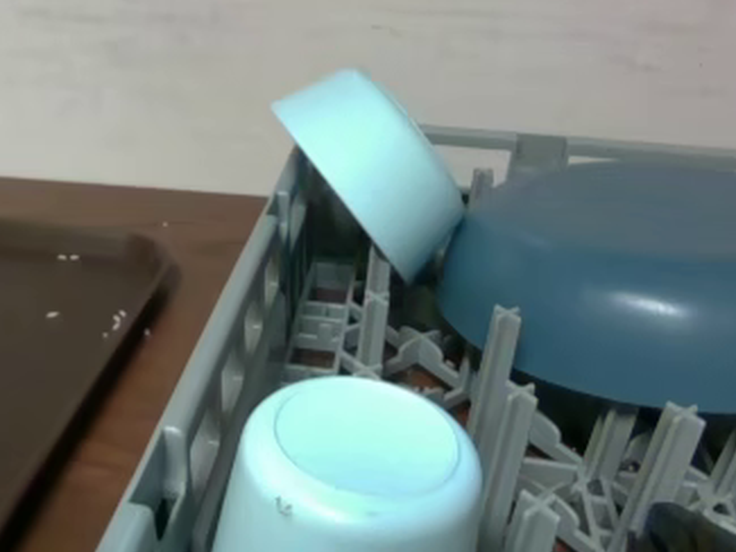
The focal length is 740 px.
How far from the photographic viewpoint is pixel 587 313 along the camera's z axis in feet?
1.006

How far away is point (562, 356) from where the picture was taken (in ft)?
1.016

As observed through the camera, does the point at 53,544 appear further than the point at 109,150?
No

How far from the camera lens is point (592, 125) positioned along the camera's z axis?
595mm

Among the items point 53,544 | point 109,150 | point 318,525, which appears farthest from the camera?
point 109,150

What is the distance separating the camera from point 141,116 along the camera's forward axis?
59.4 cm

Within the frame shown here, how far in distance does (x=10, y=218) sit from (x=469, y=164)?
331 millimetres

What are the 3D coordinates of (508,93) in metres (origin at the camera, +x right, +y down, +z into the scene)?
(0.103, -0.138, 0.584)

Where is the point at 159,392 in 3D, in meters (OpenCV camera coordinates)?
(-0.112, 0.063, 0.382)

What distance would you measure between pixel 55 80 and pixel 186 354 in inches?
12.04

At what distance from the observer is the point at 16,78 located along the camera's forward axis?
0.580 meters

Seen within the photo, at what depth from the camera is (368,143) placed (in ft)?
1.117

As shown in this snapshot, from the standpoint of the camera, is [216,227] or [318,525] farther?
[216,227]

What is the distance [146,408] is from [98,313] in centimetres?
9.7

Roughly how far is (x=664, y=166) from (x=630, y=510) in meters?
0.205

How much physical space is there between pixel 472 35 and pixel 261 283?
0.328m

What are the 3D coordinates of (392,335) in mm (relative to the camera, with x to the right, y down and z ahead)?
(12, 34, 420)

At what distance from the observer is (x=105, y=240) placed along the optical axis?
1.660ft

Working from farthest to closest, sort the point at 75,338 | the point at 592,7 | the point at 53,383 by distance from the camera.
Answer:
1. the point at 592,7
2. the point at 75,338
3. the point at 53,383

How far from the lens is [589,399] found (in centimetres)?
34.2

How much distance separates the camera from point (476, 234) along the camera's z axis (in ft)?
1.178

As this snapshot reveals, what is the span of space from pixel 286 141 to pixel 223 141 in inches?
2.08

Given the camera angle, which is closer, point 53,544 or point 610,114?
point 53,544
